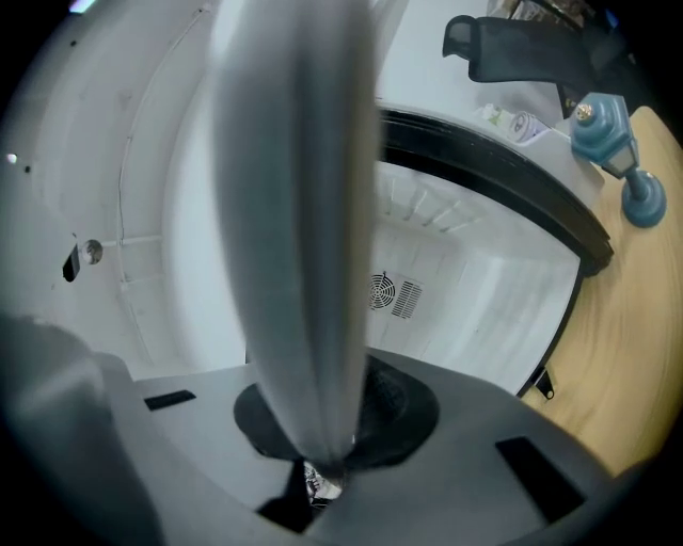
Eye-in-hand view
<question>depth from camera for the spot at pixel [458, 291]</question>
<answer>13.8 in from the camera.</answer>
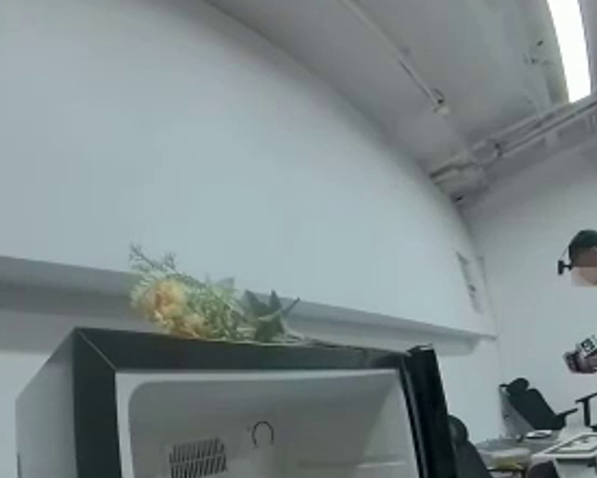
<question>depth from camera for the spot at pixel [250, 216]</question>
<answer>41.8 in from the camera.</answer>
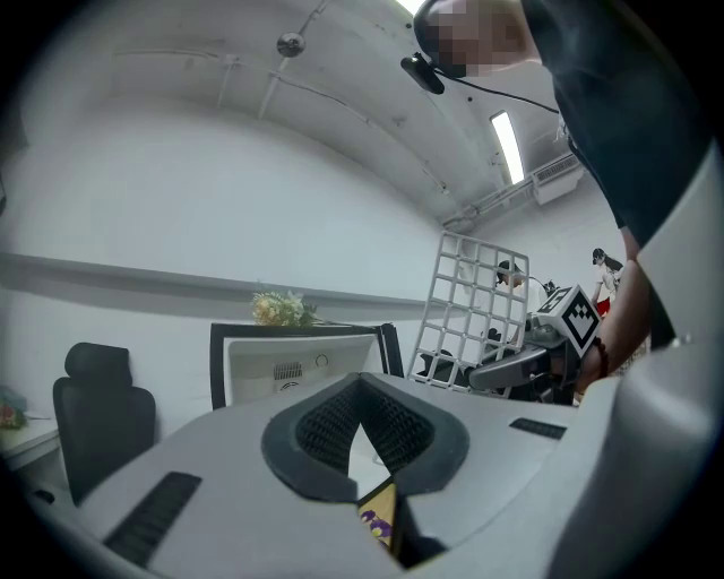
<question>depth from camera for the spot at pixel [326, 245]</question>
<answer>42.0 in from the camera.</answer>
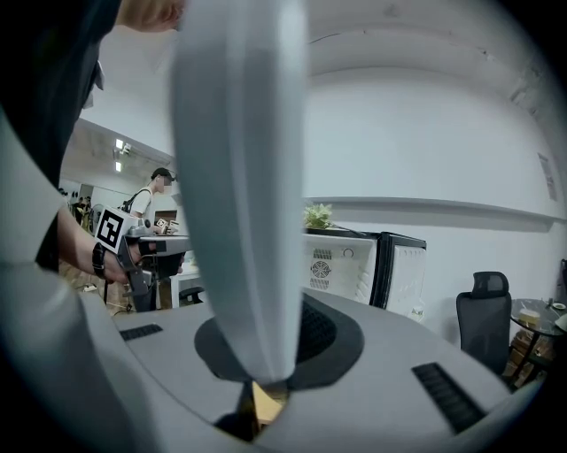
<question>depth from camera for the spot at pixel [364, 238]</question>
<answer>15.5 in from the camera.</answer>
